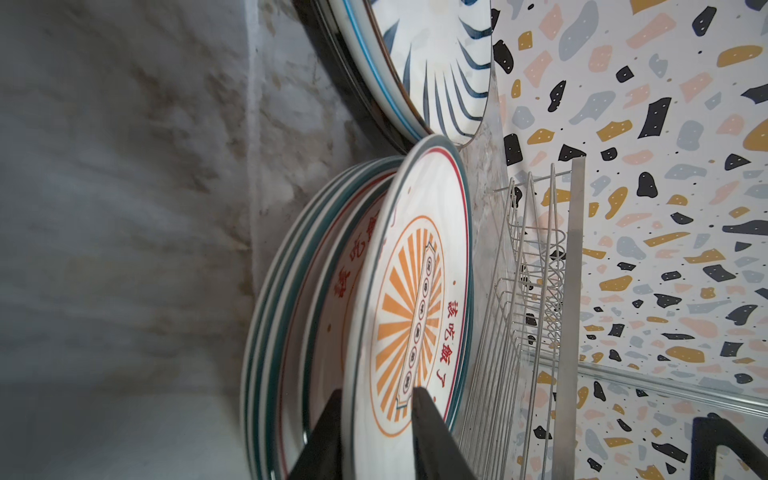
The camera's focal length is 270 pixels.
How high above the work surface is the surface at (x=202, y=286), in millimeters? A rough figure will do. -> roughly 0 mm
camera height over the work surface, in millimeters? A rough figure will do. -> roughly 113 mm
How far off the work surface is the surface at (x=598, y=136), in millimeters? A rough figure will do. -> roughly 131 mm
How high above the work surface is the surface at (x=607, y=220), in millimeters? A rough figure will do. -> roughly 155 mm
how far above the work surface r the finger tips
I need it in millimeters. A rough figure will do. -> roughly 58 mm
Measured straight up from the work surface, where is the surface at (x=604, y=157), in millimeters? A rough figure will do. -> roughly 141 mm
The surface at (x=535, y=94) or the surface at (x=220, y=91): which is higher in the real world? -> the surface at (x=535, y=94)
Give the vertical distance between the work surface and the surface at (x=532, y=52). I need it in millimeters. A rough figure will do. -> roughly 43 mm
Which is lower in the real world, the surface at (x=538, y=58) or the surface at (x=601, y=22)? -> the surface at (x=538, y=58)
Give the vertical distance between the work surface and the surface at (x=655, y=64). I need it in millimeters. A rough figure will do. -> roughly 184 mm
